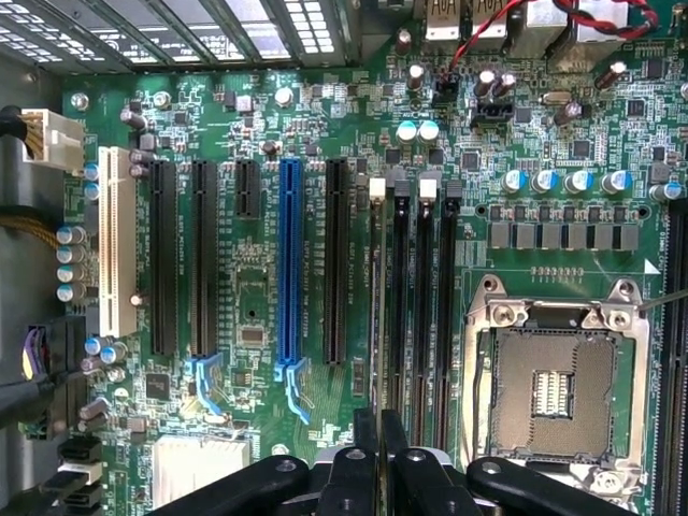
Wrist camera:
- For this image, is the point at [444, 314] less than 0.13 m away from the camera?
- No
- what depth is the white latch @ [376, 189] at
(Unit: m) Tell me briefly.
- Depth: 0.176 m.
- is the bare CPU socket @ [553, 376] further away than 0.11 m from cam
- Yes
- Find the distance between the point at [271, 224] and the camera. (Unit: m) Tell me briefly.
- Close to 0.197 m.
- What's the depth to the ram @ [376, 323]? (Unit: m) Answer in a sentence.
- I'd estimate 0.191 m.
